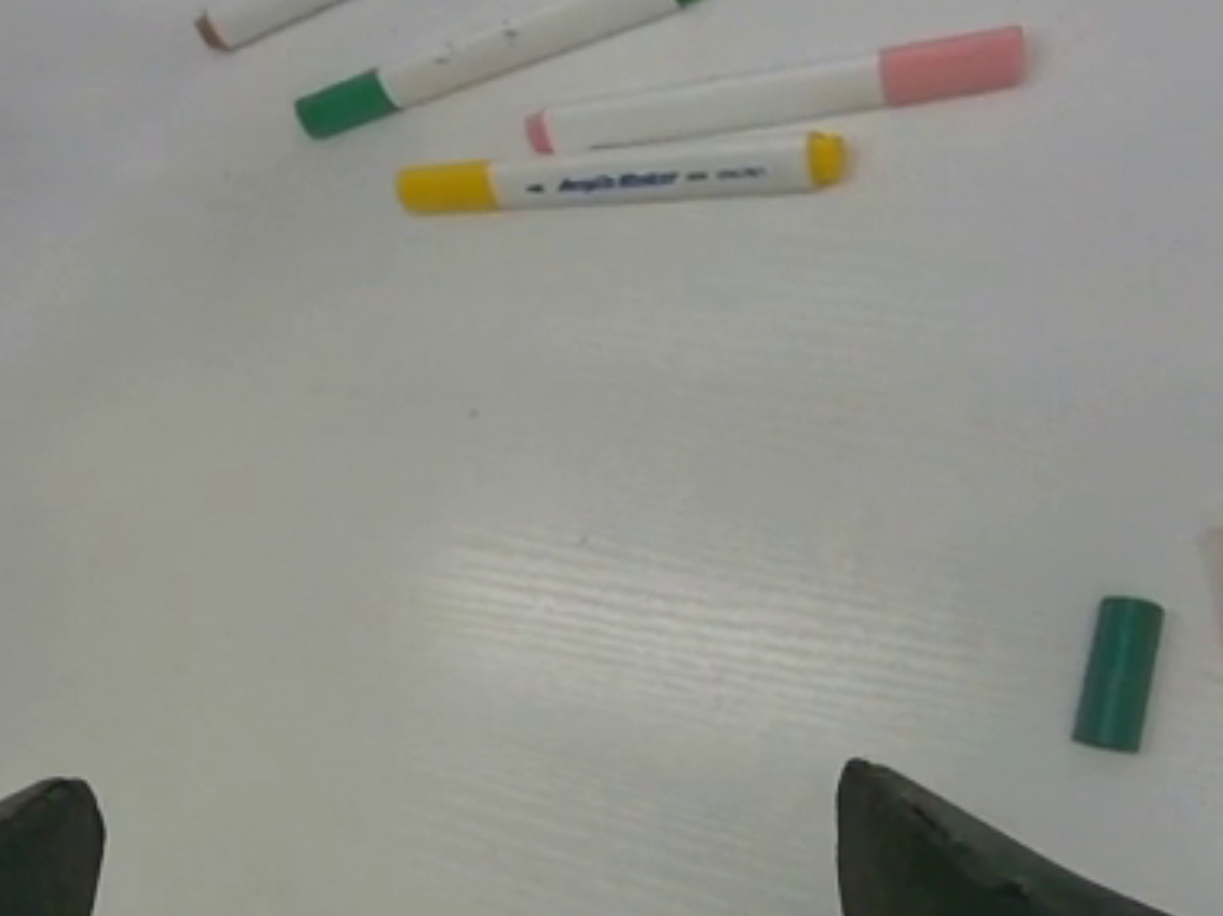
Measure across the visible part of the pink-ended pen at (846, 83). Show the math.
Physical size: about 12.1 cm
Opposite edges: (528, 137), (1026, 54)
Size in pixels = sqrt((1026 - 528)^2 + (137 - 54)^2) = 505 px
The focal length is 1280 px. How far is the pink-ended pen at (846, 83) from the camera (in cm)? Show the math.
Depth = focal length * physical size / size in pixels = 1280 * 12.1 / 505 = 30.7 cm
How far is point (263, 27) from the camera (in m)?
0.388
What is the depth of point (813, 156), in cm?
29.4
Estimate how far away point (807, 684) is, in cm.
28.7
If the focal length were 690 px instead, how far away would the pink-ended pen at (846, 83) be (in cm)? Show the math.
Depth = focal length * physical size / size in pixels = 690 * 12.1 / 505 = 16.5 cm
